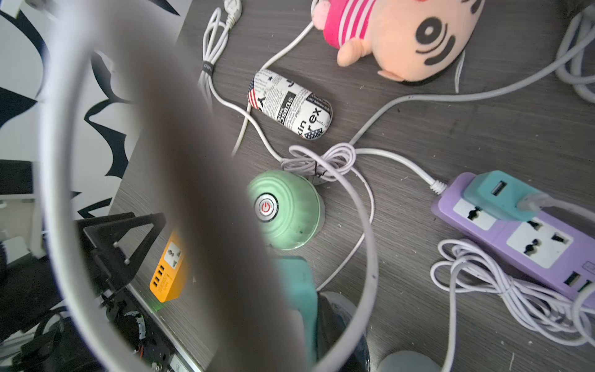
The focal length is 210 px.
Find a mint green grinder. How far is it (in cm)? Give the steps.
Pixel: (286, 199)
Edges: (275, 170), (302, 244)
Apparent size = √((302 − 275)² + (244 − 170)²) = 79 px
True size ≈ 8.0 cm
Distance from the camera = focal length × true size ÷ apparent size = 210 × 8.0 ÷ 79 = 21.3 cm
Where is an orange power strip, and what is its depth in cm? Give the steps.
Pixel: (168, 282)
Edges: (159, 262), (187, 274)
Apparent size = √((187 − 159)² + (274 − 262)²) = 30 px
True size ≈ 5.4 cm
Distance from the camera = focal length × true size ÷ apparent size = 210 × 5.4 ÷ 30 = 37.8 cm
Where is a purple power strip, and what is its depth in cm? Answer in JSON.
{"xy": [527, 250], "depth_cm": 19.3}
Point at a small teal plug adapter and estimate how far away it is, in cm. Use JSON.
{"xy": [494, 191], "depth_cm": 17.6}
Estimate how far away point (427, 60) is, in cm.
21.8
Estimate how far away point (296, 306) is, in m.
0.076
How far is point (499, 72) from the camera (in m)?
0.243
